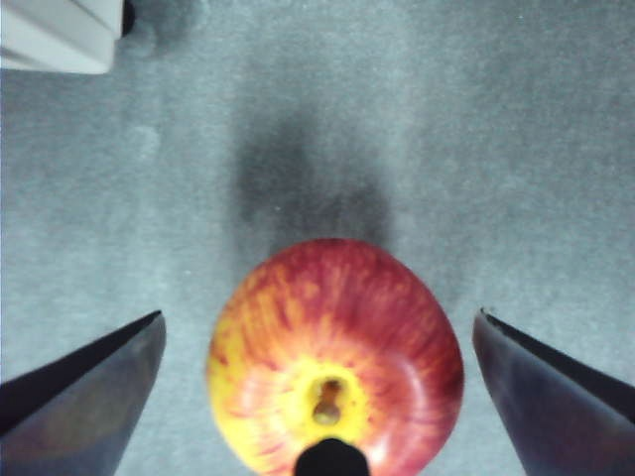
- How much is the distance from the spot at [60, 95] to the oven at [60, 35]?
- Somewhere around 2.8 inches.
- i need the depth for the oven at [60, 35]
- 4.7 inches.
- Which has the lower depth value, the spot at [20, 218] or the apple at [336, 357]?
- The apple at [336, 357], by the look of it.
